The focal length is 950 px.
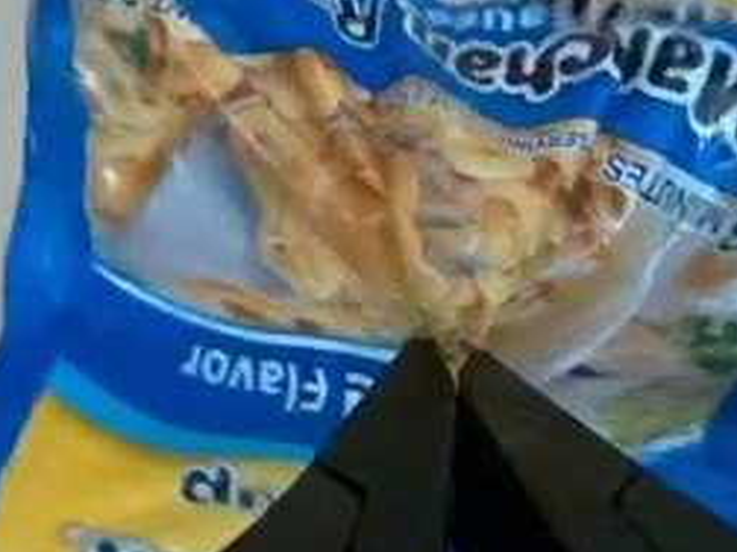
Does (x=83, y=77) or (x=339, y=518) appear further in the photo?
(x=83, y=77)

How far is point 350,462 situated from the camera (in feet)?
0.250

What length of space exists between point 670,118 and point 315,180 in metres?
0.047

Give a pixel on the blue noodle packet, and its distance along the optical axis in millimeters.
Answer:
(421, 221), 117 millimeters

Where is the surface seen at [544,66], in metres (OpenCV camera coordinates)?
(0.023, -0.028, 0.124)

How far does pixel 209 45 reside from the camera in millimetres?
124

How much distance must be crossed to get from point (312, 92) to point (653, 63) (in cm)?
4.5

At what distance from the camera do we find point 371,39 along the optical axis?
12.4cm

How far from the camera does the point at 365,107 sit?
0.398ft

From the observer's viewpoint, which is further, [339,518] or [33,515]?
[33,515]

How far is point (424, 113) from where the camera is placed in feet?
0.397

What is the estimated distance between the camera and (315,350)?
0.125 metres

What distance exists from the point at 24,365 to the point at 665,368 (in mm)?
87

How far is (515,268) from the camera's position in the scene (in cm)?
11.7

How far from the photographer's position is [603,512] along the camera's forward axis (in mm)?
68

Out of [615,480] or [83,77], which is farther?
[83,77]

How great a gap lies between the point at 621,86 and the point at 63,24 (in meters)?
0.076

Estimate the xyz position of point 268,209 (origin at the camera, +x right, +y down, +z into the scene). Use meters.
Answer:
(-0.013, -0.009, 0.122)
